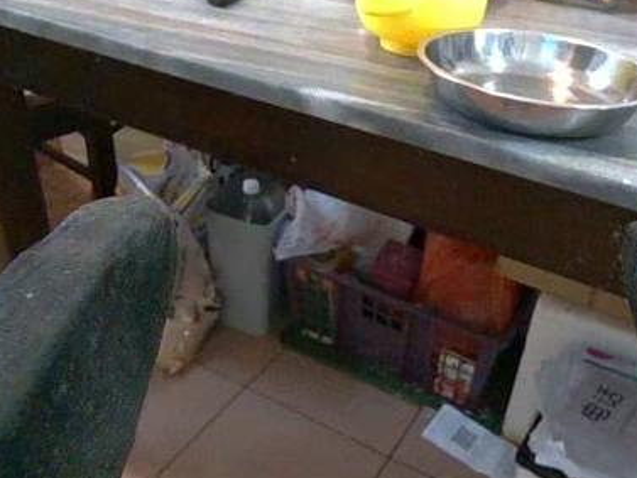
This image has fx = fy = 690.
Checking: how far is the surface at column 544, row 16 from my camera right now in metres? Answer: 0.690 meters
The surface at column 549, row 127 and the surface at column 210, row 191: which one is nearer to the camera? Answer: the surface at column 549, row 127
Could you check which is nearer to the camera, the surface at column 629, row 178 or the surface at column 375, row 451? Answer: the surface at column 629, row 178
Estimate the distance that separates the surface at column 460, row 446 and the surface at column 549, row 127. Use metres. Answer: 0.818 meters
What's the depth to the surface at column 460, row 446 in metres? Answer: 1.109 meters
